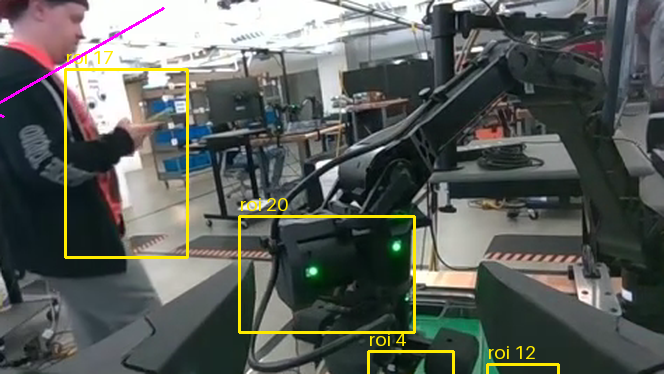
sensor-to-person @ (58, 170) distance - 4 ft
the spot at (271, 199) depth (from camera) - 16 ft
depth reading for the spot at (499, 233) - 11 ft
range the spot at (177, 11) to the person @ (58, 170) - 16 ft
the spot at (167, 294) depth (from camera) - 10 ft
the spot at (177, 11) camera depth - 18 ft
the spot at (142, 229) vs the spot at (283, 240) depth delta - 15 ft
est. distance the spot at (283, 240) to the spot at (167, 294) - 10 ft
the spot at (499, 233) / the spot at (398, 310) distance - 11 ft
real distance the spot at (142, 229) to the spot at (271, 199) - 5 ft
